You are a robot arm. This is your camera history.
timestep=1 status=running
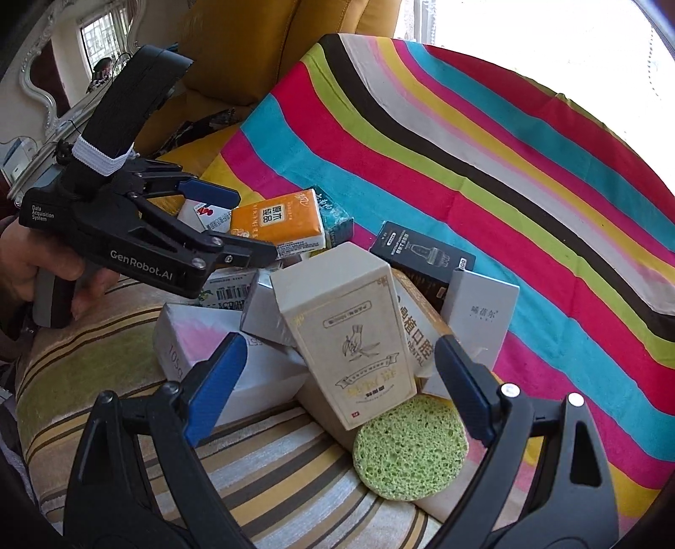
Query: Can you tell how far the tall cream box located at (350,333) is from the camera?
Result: 113 millimeters
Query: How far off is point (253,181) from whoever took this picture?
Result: 322 millimeters
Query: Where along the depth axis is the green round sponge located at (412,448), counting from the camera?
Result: 134 millimeters
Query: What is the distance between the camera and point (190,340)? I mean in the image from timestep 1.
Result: 117 millimeters
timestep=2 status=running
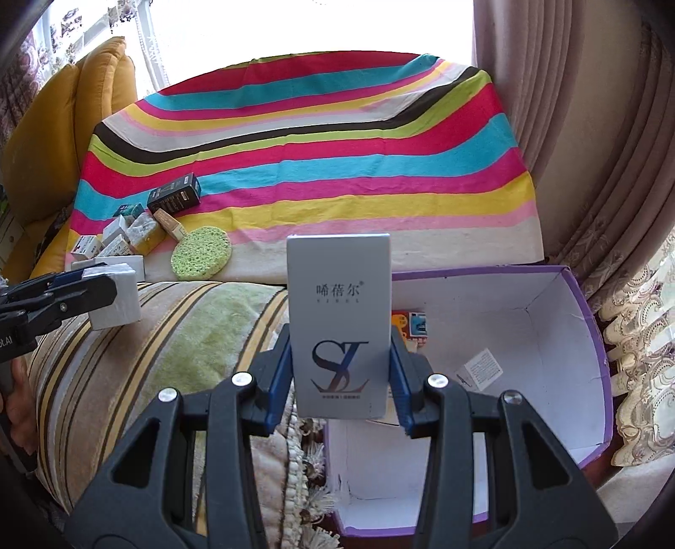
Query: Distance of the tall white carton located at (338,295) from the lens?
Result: 97 millimeters
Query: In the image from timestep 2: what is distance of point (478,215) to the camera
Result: 305 millimeters
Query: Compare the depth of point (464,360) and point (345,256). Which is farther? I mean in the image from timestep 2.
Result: point (464,360)
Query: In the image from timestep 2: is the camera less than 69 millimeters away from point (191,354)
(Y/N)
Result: N
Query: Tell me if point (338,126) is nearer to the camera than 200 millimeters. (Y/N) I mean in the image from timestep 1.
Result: N
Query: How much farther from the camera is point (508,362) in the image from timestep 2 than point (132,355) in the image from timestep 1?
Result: 159 millimeters
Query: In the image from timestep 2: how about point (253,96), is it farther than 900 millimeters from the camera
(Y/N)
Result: N
